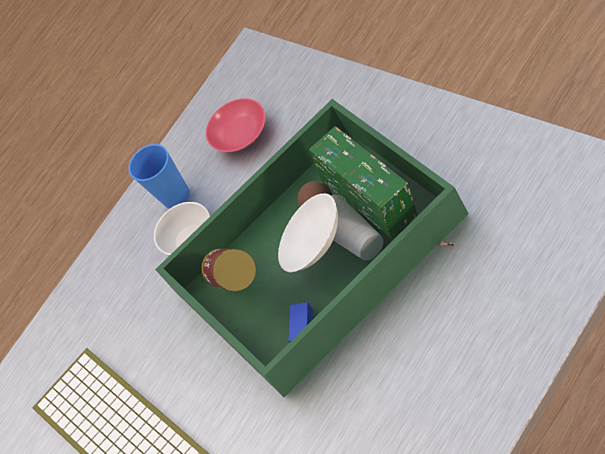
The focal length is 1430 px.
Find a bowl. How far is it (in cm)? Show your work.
Position in the image: (308, 233)
Opposite edges: (290, 271), (328, 195)
Apparent span = √((328 - 290)² + (271 - 195)²) = 85 px
Actual span ≈ 13.0 cm
Distance = focal length · actual span / apparent span = 1430 · 13.0 / 85 = 218.7 cm
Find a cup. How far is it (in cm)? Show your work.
Position in the image: (355, 231)
Opposite edges: (337, 242), (362, 216)
Apparent span = √((362 - 337)² + (242 - 216)²) = 36 px
Actual span ≈ 5.5 cm
Distance = focal length · actual span / apparent span = 1430 · 5.5 / 36 = 218.5 cm
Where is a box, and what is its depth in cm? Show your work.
Position in the image: (364, 181)
Opposite edges: (316, 142), (410, 219)
Apparent span = √((410 - 316)² + (219 - 142)²) = 122 px
Actual span ≈ 18.8 cm
Distance = focal length · actual span / apparent span = 1430 · 18.8 / 122 = 220.4 cm
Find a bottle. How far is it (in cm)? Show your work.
Position in the image: (228, 268)
Opposite edges: (228, 249), (228, 289)
Apparent span = 289 - 249 = 40 px
Actual span ≈ 6.0 cm
Distance = focal length · actual span / apparent span = 1430 · 6.0 / 40 = 214.5 cm
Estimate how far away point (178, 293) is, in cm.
230.0
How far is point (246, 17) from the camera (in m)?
3.61
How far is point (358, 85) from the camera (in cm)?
242.3
